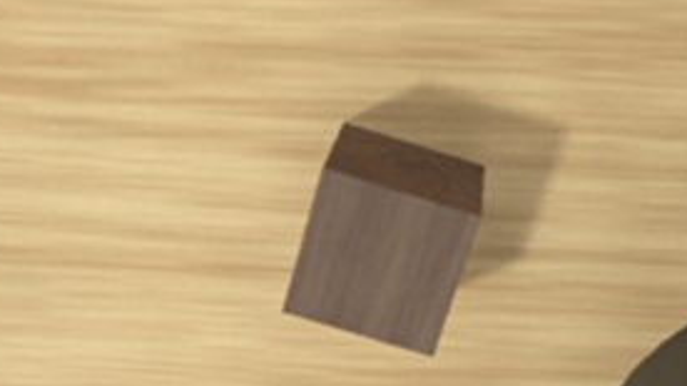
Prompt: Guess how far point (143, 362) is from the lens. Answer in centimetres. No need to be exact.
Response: 20

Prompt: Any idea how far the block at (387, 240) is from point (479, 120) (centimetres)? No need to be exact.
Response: 3

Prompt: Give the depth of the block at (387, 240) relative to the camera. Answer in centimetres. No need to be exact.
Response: 16

